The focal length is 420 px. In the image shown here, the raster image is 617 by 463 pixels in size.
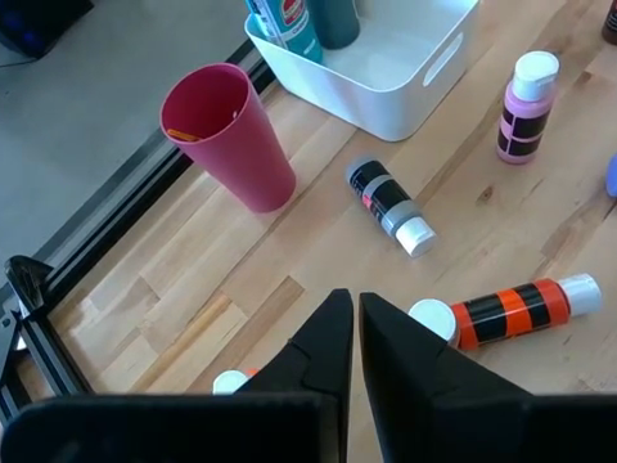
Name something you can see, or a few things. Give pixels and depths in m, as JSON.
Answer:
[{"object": "magenta plastic cup", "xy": [230, 135], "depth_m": 0.306}, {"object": "white rectangular tray", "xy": [379, 67], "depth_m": 0.446}, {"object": "orange-and-black striped bottle", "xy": [516, 310], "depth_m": 0.280}]

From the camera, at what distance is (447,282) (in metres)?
0.34

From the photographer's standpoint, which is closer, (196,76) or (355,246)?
(196,76)

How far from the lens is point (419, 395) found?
2.41 inches

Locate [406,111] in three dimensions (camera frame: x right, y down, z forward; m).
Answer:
(0.086, -0.105, 0.362)

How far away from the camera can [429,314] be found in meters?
0.23

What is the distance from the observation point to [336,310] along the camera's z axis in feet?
0.30

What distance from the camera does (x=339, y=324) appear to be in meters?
0.08

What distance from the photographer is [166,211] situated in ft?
1.49

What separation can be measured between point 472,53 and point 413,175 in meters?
0.15

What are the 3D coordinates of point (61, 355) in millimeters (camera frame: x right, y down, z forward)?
(-237, 119, 398)

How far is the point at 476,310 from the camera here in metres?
0.29

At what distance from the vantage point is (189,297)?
0.40 metres

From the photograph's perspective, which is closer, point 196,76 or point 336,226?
point 196,76

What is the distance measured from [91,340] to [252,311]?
0.17 m

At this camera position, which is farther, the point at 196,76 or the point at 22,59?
the point at 22,59

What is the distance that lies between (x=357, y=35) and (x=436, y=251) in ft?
0.90

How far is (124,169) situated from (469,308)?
5.651ft
